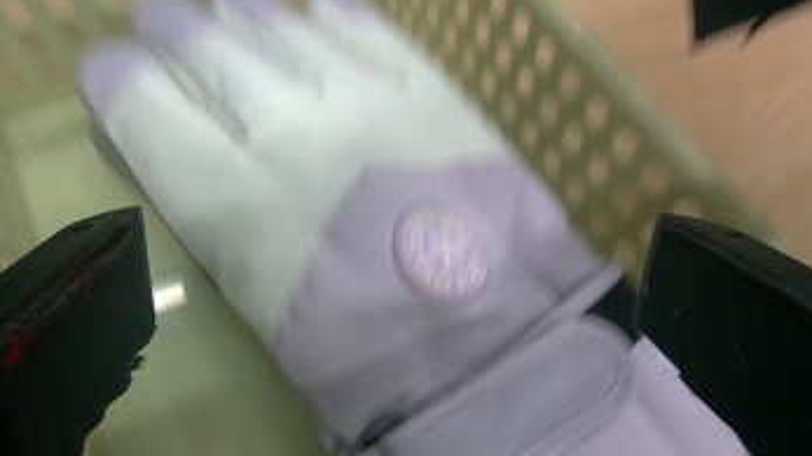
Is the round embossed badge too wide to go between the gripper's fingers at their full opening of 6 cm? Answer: No.
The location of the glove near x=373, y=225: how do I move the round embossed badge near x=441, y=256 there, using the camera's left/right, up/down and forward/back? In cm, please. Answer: 1.9 to the left / 0.8 up / 0.1 back
